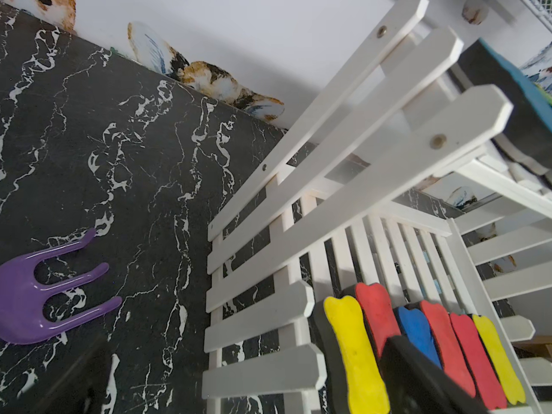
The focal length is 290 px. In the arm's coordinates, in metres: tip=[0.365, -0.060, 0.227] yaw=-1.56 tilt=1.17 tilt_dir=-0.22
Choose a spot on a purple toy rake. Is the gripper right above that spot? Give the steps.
Purple toy rake: pixel (6, 309)
Spot straight below the gripper: (125, 392)
Gap right in the image ≈ -0.103 m
Gap up in the image ≈ 0.048 m
Image right, in the arm's axes = (cos(yaw), sin(yaw)) = (cos(-1.56), sin(-1.56)) = (0.011, -1.000)
Image up, in the arm's axes = (-sin(yaw), cos(yaw)) = (1.000, 0.011)
Move = gap right × image right + gap up × image up = -0.103 × (0.011, -1.000) + 0.048 × (1.000, 0.011) = (0.047, 0.104) m
Goal = tip + move = (0.365, -0.060) + (0.047, 0.104) = (0.412, 0.044) m
Distance to move = √(0.047² + 0.104²) = 0.114 m
Lined up (within 0.02 m)? 0.114 ≥ 0.02, so no
